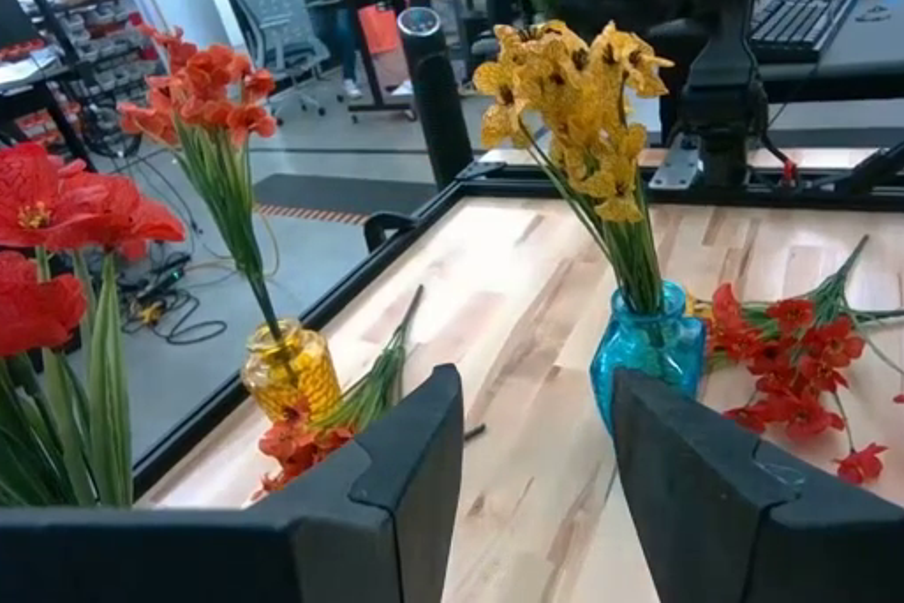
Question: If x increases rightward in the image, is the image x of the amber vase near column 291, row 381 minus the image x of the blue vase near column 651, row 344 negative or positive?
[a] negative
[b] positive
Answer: a

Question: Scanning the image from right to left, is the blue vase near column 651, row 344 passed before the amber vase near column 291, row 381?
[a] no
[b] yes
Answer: b

